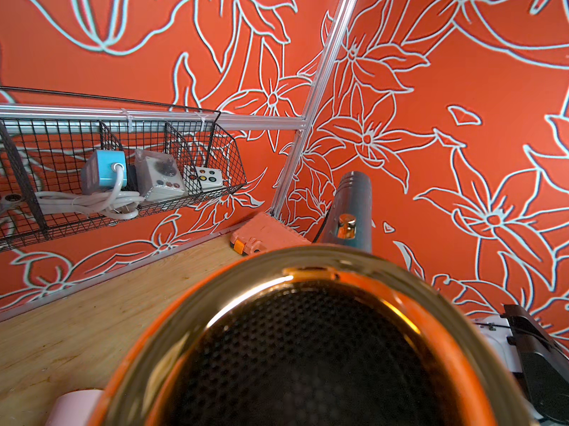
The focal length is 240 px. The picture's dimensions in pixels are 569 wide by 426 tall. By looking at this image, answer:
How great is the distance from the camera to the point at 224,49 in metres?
0.54

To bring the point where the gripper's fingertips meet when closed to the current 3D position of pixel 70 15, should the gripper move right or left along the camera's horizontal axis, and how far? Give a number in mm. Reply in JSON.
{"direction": "left", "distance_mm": 312}

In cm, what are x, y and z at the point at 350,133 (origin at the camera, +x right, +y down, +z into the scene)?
(22.6, -25.2, 77.8)

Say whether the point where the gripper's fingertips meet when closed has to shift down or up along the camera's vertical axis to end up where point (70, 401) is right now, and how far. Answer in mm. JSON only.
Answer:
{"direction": "down", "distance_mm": 227}

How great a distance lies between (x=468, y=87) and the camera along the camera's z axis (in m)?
0.54

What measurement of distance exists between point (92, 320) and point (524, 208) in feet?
3.36

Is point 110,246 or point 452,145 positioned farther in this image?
point 110,246

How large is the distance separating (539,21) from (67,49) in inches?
34.08

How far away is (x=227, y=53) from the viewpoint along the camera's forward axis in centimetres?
54.8

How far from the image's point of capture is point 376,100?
69.6 cm

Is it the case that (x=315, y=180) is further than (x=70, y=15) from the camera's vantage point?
Yes

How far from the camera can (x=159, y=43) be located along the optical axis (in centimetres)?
45.5

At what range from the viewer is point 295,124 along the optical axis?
82.1 cm

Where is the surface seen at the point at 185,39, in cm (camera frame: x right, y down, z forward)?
(-18.9, -31.4, 47.8)

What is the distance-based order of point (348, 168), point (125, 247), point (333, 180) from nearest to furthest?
point (125, 247) < point (348, 168) < point (333, 180)

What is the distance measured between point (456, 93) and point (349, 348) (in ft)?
2.39

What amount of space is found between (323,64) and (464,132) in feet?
1.54

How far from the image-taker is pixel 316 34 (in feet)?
2.25

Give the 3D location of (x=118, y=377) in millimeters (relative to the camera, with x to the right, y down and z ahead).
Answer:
(-33, 31, 54)

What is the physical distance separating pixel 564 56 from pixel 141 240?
3.487 feet

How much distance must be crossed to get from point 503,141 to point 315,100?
0.56 meters

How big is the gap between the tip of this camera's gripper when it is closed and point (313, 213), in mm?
883

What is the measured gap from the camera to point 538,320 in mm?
552

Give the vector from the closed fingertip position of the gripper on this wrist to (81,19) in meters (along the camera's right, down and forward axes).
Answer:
(-0.303, -0.313, 0.280)

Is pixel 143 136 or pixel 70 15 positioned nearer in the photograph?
pixel 70 15

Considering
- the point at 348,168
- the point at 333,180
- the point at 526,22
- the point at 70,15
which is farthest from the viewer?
the point at 333,180

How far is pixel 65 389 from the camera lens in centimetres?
48.5
